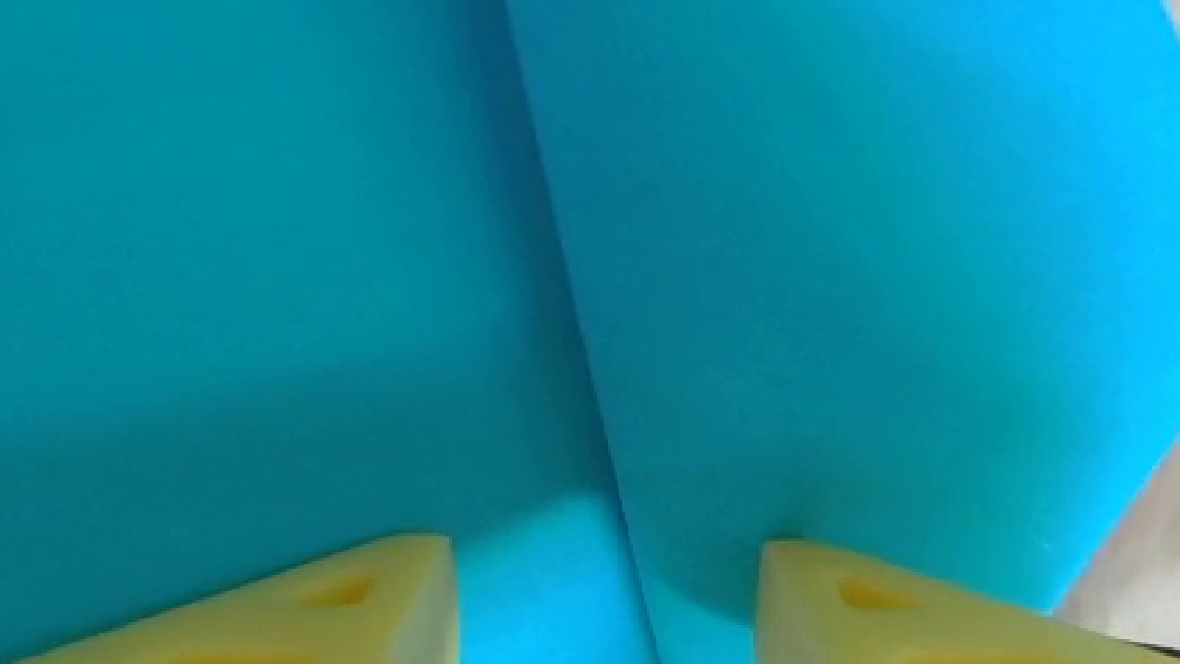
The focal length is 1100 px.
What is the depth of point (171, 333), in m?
0.071
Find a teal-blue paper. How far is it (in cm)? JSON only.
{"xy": [916, 246], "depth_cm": 9.3}
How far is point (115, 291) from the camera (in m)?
0.069
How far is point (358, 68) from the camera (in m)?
0.077
